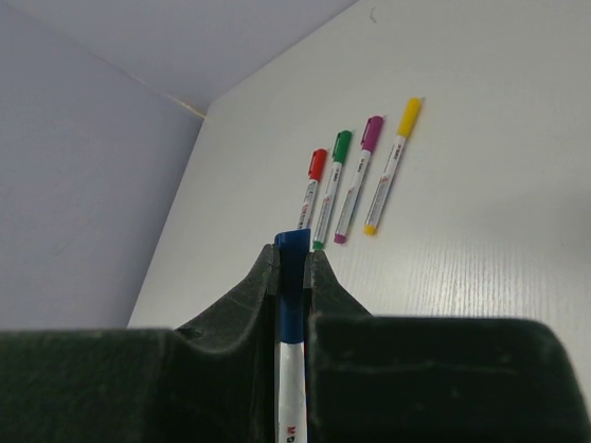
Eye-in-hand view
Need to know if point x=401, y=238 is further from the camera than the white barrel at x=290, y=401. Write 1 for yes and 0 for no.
1

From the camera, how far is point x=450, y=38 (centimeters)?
40.1 centimeters

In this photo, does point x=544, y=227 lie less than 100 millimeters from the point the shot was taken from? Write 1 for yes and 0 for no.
0

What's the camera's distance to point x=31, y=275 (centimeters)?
72.1 centimeters

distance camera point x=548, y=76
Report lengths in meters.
0.300 meters

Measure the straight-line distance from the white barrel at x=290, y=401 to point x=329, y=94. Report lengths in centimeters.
44.5 centimeters

